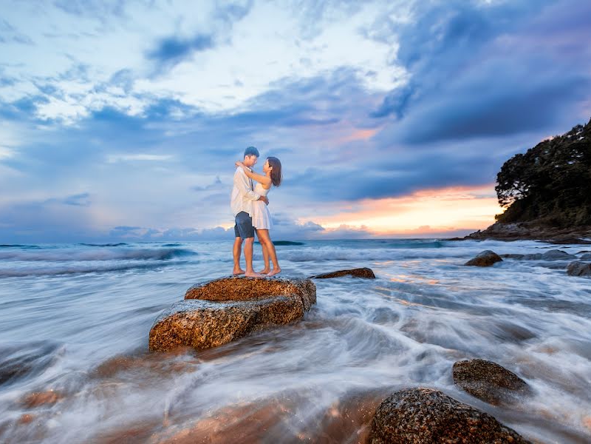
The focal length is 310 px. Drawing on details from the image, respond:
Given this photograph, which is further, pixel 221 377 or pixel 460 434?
pixel 221 377

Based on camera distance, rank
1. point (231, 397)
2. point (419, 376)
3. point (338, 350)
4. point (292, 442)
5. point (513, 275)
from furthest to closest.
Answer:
1. point (513, 275)
2. point (338, 350)
3. point (419, 376)
4. point (231, 397)
5. point (292, 442)

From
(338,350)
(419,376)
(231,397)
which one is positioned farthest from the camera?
(338,350)

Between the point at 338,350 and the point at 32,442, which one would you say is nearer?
the point at 32,442

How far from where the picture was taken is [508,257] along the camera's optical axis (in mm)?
13608

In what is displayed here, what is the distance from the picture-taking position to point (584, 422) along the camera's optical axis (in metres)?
2.12

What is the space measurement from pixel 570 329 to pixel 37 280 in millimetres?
14382

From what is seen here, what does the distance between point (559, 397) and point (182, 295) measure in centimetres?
633

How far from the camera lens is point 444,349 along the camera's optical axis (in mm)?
3450

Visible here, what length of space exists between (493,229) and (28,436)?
4956 cm

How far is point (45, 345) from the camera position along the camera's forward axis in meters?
3.71

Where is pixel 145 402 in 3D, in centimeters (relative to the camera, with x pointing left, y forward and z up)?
(115, 230, -137)

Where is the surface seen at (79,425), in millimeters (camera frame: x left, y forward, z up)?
(1478, 2042, -1386)

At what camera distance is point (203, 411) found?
2.14 metres

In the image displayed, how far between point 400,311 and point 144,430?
13.8 ft

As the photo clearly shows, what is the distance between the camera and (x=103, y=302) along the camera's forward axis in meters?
6.63

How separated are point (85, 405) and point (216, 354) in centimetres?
120

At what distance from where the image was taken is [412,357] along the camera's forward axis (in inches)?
129

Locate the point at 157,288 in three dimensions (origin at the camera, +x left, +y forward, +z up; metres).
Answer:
(3.74, 8.18, -1.81)

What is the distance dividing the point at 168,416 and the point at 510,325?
14.7ft

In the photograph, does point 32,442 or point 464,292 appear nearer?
point 32,442

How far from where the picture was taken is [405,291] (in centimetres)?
716

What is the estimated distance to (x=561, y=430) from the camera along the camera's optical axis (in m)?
2.04
